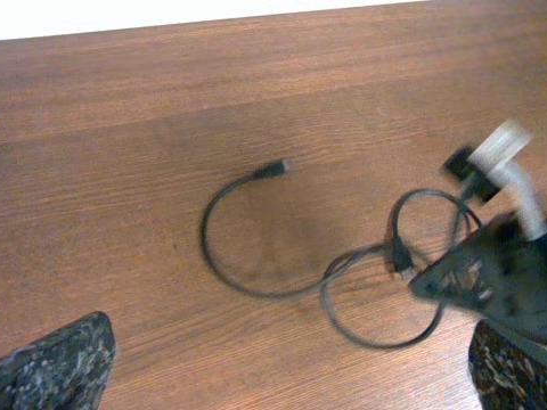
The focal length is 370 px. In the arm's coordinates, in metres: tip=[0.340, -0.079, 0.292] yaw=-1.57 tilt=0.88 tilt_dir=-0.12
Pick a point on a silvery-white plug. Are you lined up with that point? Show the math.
Silvery-white plug: pixel (500, 154)
Where the gripper would land, going straight down: (249, 358)
Offset right in the image: about 0.151 m
Offset up in the image: about 0.126 m
Image right, in the arm's axes = (cos(yaw), sin(yaw)) = (cos(-1.57), sin(-1.57)) = (0.001, -1.000)
Image up, in the arm's axes = (-sin(yaw), cos(yaw)) = (1.000, 0.001)
Move = offset right * image right + offset up * image up = 0.151 * (0.001, -1.000) + 0.126 * (1.000, 0.001) = (0.126, -0.151) m
Target = tip + move = (0.340, -0.079) + (0.126, -0.151) = (0.466, -0.230) m
Distance to move = sqrt(0.126^2 + (-0.151)^2) = 0.197 m
Lined up (within 0.02 m)? 0.197 >= 0.02, so no
